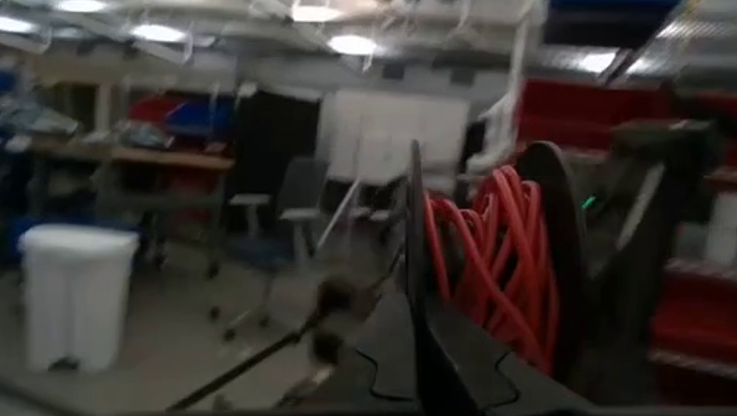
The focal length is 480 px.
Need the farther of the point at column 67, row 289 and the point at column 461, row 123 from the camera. the point at column 461, row 123
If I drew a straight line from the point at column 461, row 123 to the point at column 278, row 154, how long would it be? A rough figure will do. 1.9 meters
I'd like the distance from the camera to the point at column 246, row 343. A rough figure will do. 2.7 meters
